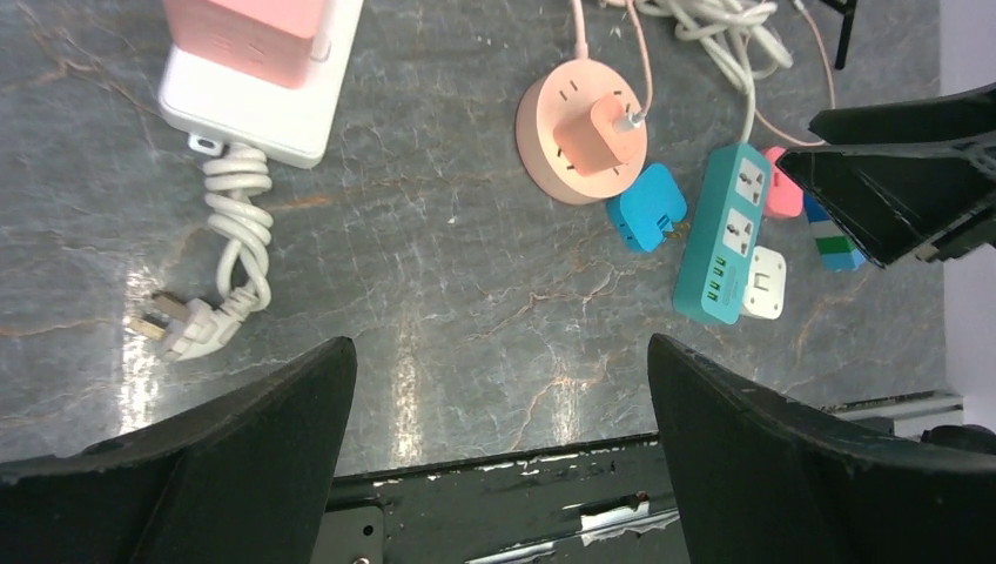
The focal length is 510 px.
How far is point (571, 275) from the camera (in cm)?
38.7
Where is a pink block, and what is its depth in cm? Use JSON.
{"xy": [254, 35], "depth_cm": 21.8}
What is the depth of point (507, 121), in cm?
36.4
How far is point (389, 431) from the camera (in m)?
0.32
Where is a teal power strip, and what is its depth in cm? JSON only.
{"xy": [714, 270], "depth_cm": 42.0}
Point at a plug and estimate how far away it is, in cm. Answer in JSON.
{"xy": [648, 210], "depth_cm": 40.4}
